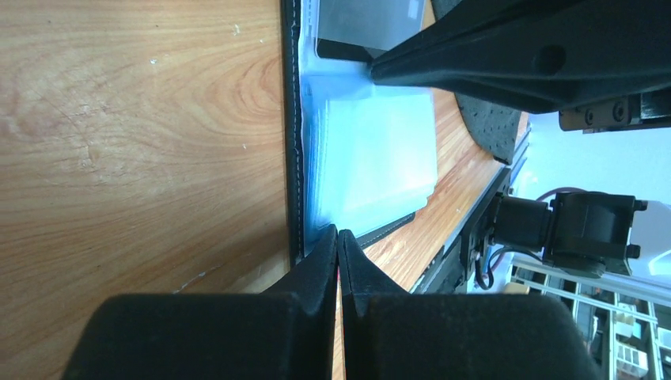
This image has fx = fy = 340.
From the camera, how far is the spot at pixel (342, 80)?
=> ~13.9 cm
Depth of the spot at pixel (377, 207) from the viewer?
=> ~17.0 cm
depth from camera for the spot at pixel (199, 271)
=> ~10.6 cm
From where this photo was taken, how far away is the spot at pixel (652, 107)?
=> ~10.3 cm
